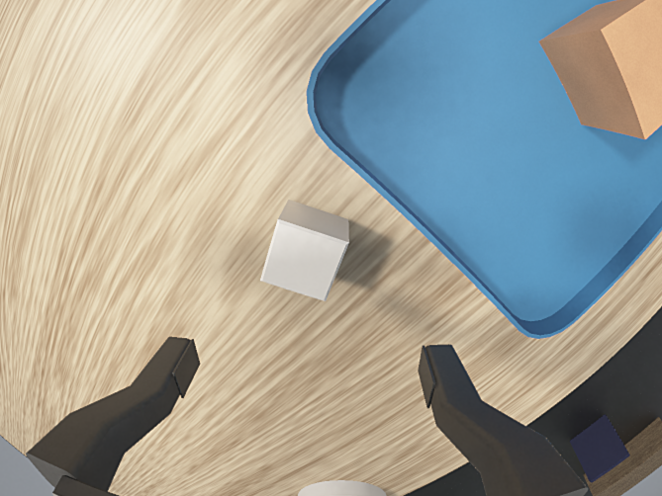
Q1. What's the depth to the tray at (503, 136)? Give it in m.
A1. 0.147m

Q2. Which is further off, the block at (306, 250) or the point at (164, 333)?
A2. the point at (164, 333)

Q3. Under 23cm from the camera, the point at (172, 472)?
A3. nope

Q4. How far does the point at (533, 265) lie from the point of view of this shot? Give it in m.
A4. 0.175m

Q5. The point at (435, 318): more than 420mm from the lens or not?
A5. nope

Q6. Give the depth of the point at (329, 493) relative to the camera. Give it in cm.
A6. 26.3cm

